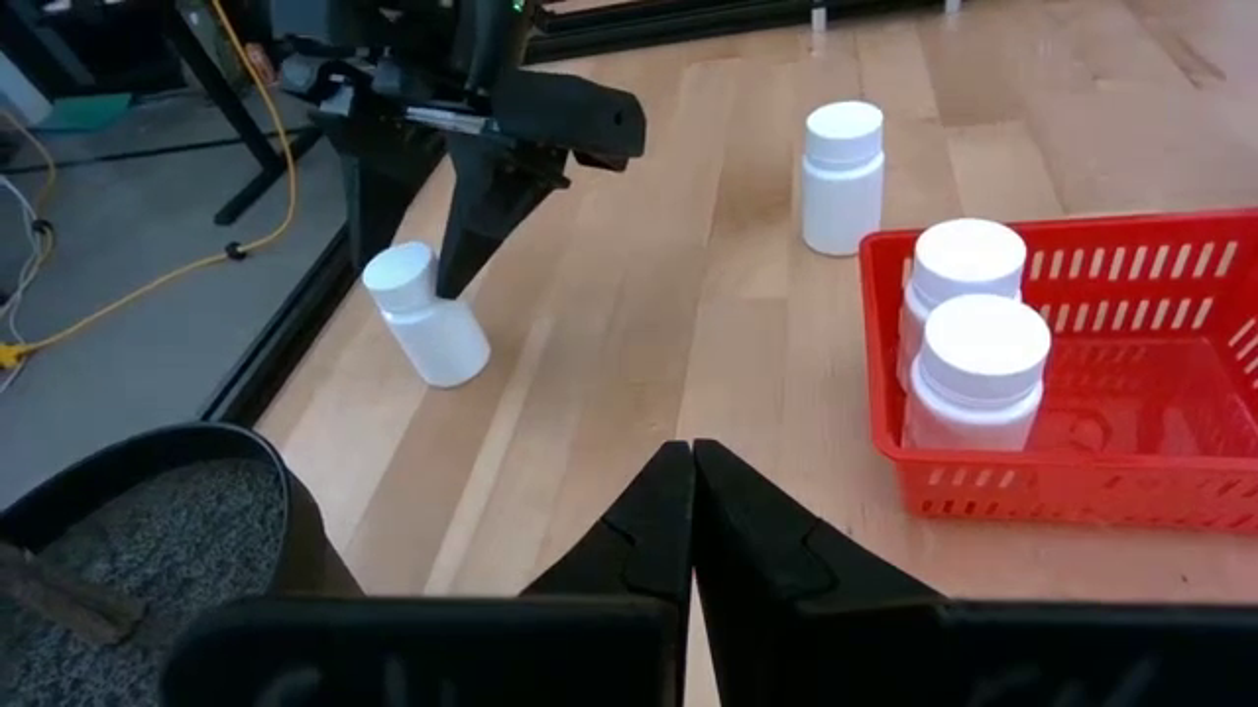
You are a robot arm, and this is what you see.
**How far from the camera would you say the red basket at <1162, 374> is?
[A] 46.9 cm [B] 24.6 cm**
[B]

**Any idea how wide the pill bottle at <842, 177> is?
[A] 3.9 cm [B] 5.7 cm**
[A]

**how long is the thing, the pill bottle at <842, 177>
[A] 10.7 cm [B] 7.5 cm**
[B]

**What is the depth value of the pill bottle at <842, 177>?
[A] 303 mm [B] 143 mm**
[A]

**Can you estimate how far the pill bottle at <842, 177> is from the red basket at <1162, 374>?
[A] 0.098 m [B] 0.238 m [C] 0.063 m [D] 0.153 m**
[D]

